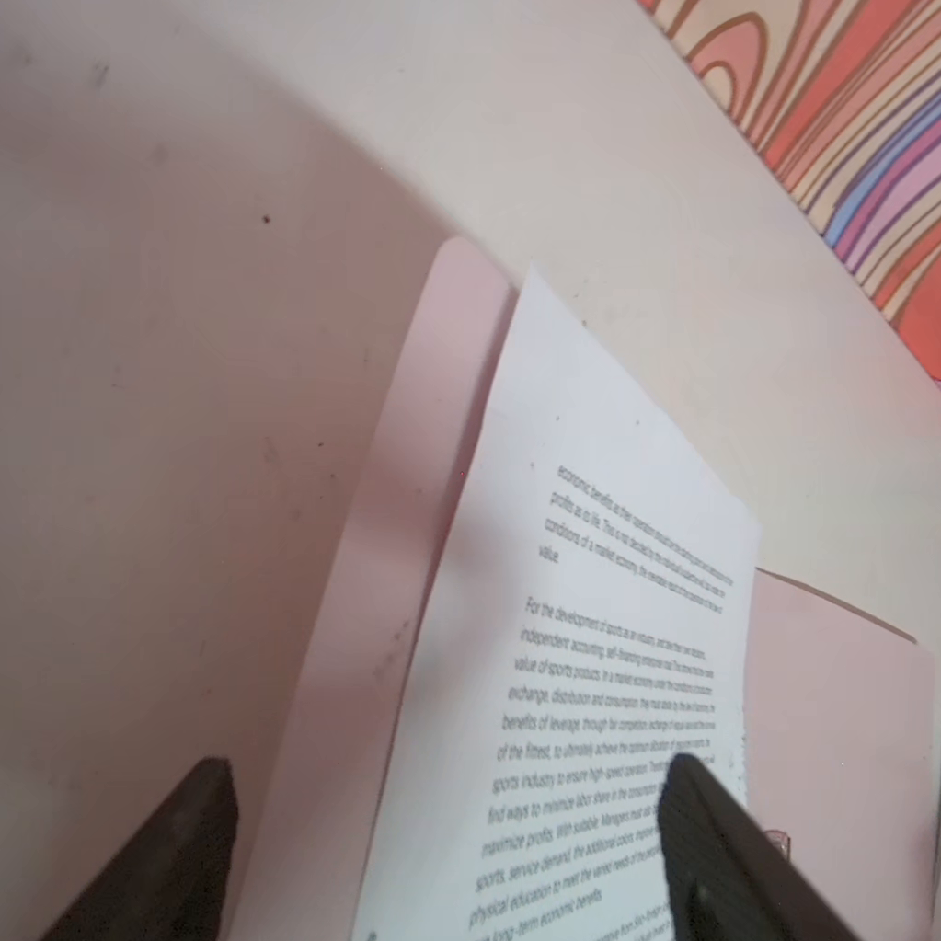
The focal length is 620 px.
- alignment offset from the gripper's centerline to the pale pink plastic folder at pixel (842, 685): 22.1 centimeters right, 17.0 centimeters down
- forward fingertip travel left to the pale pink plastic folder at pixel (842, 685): 18.1 centimeters
